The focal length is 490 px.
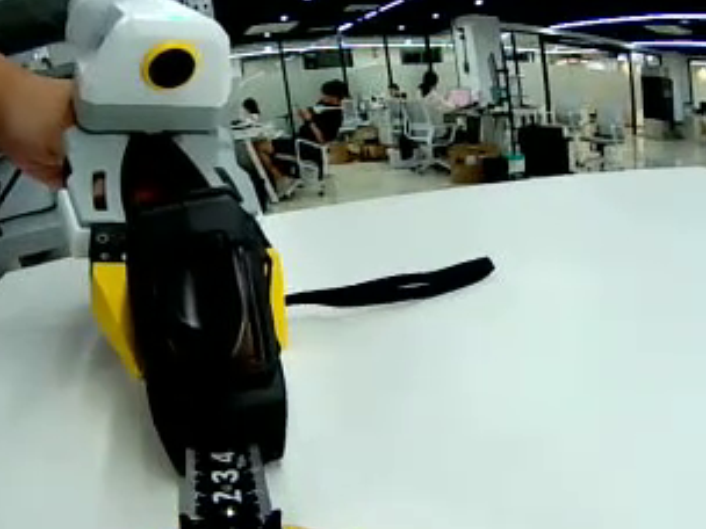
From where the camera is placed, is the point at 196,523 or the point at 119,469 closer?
the point at 196,523

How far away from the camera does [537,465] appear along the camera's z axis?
142 millimetres

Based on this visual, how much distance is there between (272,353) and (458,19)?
6.303 meters

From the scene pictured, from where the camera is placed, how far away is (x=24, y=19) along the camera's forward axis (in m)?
0.879

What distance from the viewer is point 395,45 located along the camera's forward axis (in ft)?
19.080

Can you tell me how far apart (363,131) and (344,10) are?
1.600m

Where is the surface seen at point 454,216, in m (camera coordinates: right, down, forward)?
(0.095, -0.045, 0.455)

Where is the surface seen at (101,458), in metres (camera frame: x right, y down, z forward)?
(-0.089, 0.071, 0.152)

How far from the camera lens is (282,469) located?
0.148m

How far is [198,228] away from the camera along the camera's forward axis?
149mm

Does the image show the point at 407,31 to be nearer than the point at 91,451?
No

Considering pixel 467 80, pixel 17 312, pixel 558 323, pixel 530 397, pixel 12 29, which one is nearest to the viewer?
pixel 530 397

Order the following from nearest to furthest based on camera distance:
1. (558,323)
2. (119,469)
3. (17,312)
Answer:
(119,469) → (558,323) → (17,312)

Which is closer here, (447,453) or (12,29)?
(447,453)

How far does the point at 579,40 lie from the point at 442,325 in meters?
6.788

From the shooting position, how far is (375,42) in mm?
5790

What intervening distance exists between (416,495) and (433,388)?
0.060 m

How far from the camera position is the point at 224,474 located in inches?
5.06

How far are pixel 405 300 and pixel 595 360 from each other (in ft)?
0.358

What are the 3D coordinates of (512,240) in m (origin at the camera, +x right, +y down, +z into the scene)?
(0.127, -0.020, 0.377)

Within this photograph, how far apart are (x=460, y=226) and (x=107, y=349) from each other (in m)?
0.304

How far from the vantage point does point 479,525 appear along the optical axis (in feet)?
0.397

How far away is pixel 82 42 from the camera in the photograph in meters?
0.195
